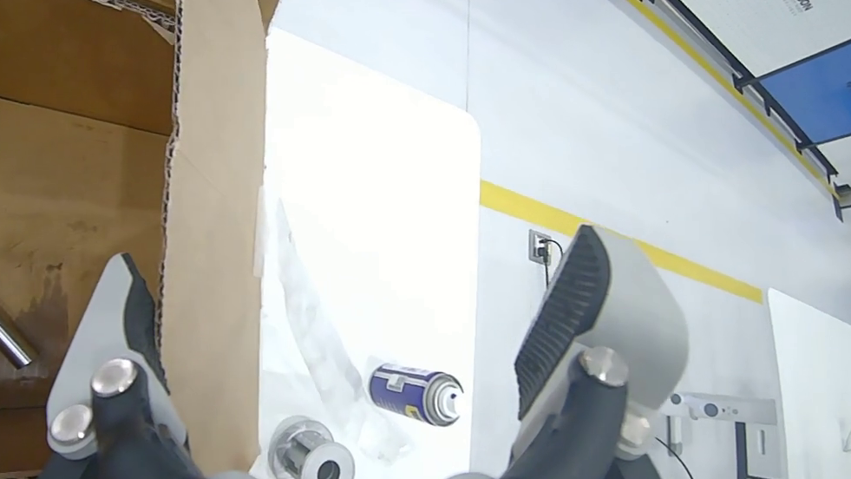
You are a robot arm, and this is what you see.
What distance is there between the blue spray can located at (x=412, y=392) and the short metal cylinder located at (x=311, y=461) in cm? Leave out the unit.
9.4
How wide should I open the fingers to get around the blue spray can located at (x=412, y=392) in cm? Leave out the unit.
3.9
